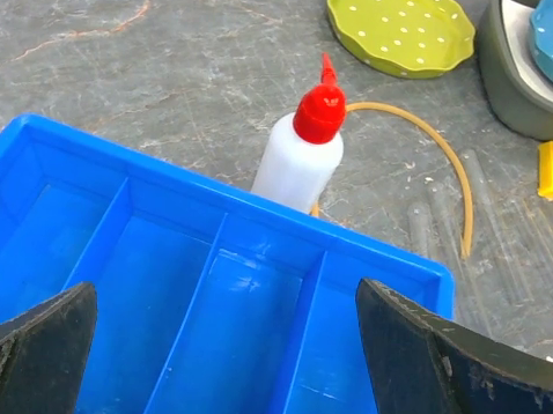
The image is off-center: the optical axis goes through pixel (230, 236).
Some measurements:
Position of the squeeze bottle w.r.t. the fingertips, camera axes x right, y up, z backward, in mm. -> (54, 79, -184)
